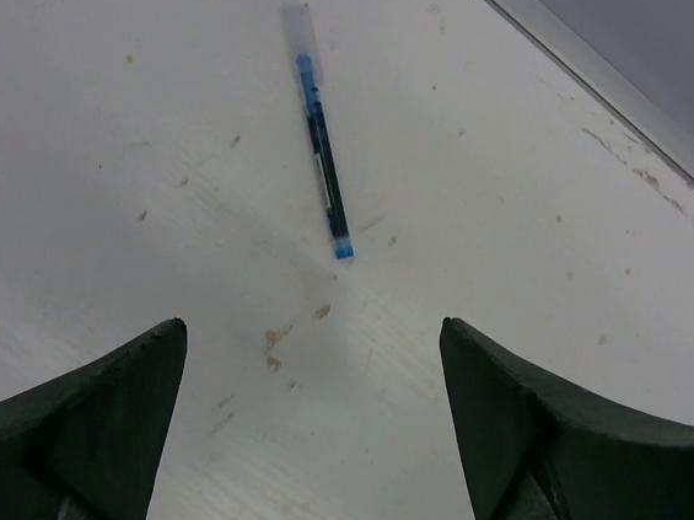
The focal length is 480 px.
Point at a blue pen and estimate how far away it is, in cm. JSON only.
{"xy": [299, 27], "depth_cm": 26.6}
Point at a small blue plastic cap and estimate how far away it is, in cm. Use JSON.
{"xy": [343, 247], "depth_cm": 26.0}
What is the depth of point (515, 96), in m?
0.28
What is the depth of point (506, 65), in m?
0.28
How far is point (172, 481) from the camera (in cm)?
24.4
